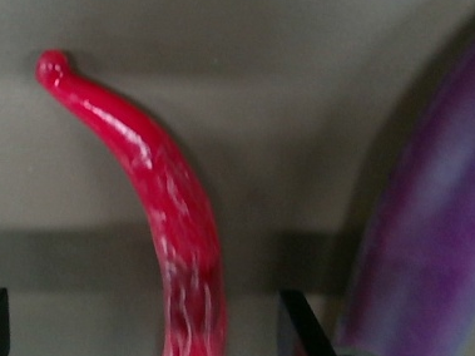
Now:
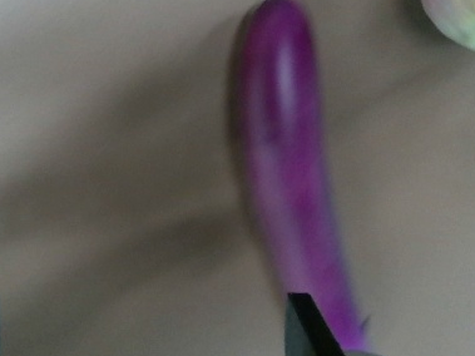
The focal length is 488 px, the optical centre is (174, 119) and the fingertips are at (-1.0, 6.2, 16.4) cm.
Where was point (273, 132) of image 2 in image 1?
[467, 172]
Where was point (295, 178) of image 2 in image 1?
[454, 250]
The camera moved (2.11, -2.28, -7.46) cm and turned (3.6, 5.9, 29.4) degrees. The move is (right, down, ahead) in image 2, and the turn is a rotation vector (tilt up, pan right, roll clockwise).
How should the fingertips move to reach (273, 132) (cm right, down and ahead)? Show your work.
Match in image 1: (467, 172)
Lens distortion: small
Corrected for the turn = (467, 172) rotated by (-3.6, -5.9, -29.4) degrees = (401, 67)
Disparity in x = 401 - 273 = 128 px
Pixels from centre = 401 - 174 = 227 px
Depth = (focal length * move right - pixels from centre * move ahead) / disparity = (488 * 2.11 - 227 * (-7.46)) / 128 = (1029.68 - (-1693.42)) / 128 = 2723.1 / 128 = 21.3 cm
Right of the camera = (x - centre x) * depth / focal length = (273 - 174) * 21.3 / 488 = 4.3 cm
Down from the camera = (y - centre y) * depth / focal length = (132 - 119) * 21.3 / 488 = 0.6 cm
Offset = (right, down, depth) - fingertips = (4.3, 0.6, 21.3) - (-1.0, 6.2, 16.4) = (5.3, -5.6, 4.9) cm
Between the fingers? no
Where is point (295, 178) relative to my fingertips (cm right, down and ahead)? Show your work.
Match in image 1: (454, 250)
Lens distortion: small
Corrected for the turn = (454, 250) rotated by (-3.6, -5.9, -29.4) degrees = (428, 138)
Disparity in x = 428 - 295 = 133 px
Pixels from centre = 428 - 174 = 254 px
Depth = (focal length * move right - pixels from centre * move ahead) / disparity = (488 * 2.11 - 254 * (-7.46)) / 133 = (1029.68 - (-1894.84)) / 133 = 2924.52 / 133 = 22.0 cm
Right of the camera = (x - centre x) * depth / focal length = (295 - 174) * 22.0 / 488 = 5.5 cm
Down from the camera = (y - centre y) * depth / focal length = (178 - 119) * 22.0 / 488 = 2.7 cm
Offset = (right, down, depth) - fingertips = (5.5, 2.7, 22.0) - (-1.0, 6.2, 16.4) = (6.5, -3.5, 5.6) cm
Between the fingers? no
